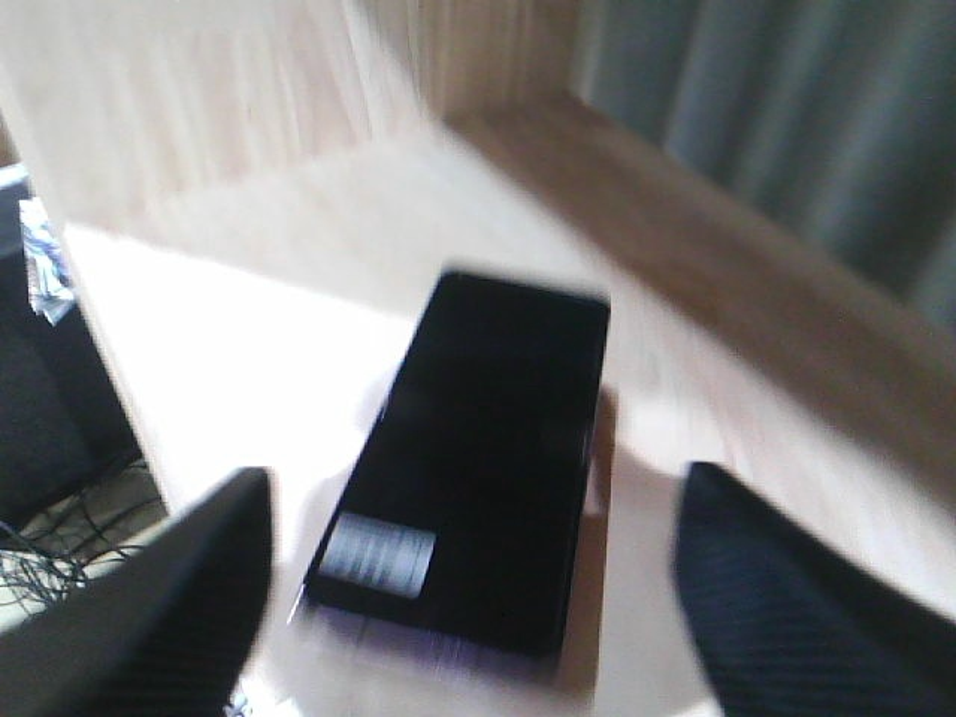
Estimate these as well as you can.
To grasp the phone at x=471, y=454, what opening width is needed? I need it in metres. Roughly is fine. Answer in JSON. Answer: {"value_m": 0.08}
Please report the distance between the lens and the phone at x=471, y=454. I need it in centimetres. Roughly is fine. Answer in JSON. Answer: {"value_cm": 25}
